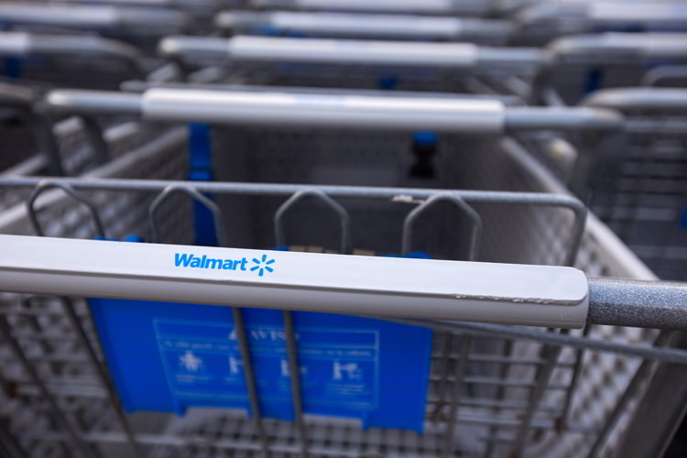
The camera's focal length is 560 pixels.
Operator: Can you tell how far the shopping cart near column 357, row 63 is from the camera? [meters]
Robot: Its depth is about 0.734 m.
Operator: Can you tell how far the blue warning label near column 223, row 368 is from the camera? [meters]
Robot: Its depth is about 0.432 m.
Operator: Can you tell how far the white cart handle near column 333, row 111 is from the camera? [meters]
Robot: Its depth is about 0.529 m.
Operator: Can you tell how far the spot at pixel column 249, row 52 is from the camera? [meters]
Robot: Its depth is about 0.715 m.
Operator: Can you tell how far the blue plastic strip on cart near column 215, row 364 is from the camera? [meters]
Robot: Its depth is about 0.428 m.
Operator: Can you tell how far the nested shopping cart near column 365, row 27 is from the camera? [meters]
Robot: Its depth is about 0.913 m.
